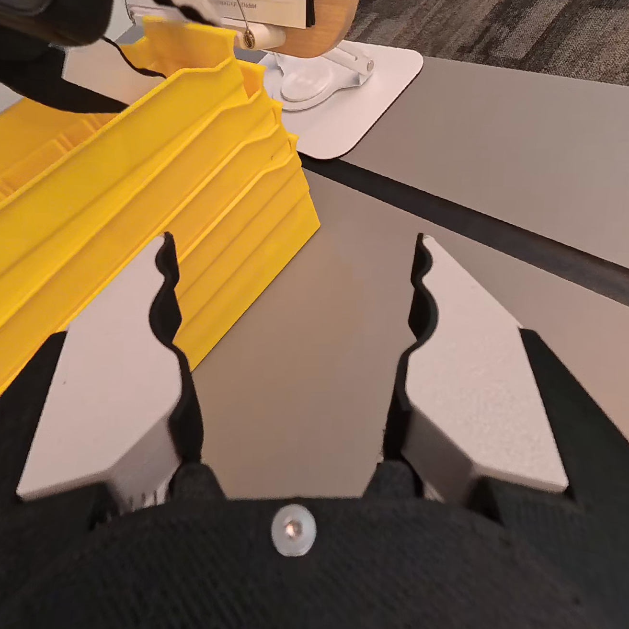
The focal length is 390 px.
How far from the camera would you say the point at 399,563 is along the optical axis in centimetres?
5.2

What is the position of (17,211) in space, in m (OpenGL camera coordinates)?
(-0.129, 0.046, -0.157)

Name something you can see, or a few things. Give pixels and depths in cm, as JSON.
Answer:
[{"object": "grey table", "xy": [537, 200], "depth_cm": 28.3}]

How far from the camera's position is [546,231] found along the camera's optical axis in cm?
27.2

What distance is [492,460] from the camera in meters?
0.067

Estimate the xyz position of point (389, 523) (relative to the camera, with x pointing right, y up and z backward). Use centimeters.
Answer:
(1.0, -2.7, -5.6)

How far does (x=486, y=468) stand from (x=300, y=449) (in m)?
0.216

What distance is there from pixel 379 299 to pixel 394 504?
0.241 metres

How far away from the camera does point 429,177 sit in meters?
0.321

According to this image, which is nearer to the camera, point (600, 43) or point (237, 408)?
point (237, 408)

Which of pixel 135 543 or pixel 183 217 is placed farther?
pixel 183 217

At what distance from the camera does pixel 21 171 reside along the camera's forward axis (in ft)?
0.742

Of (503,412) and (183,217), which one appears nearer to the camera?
(503,412)

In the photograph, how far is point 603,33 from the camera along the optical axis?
118.3 cm

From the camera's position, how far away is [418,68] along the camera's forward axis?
0.373 metres

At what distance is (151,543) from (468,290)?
0.279 ft

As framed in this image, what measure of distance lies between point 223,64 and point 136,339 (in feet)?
0.549

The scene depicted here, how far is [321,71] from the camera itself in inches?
16.06
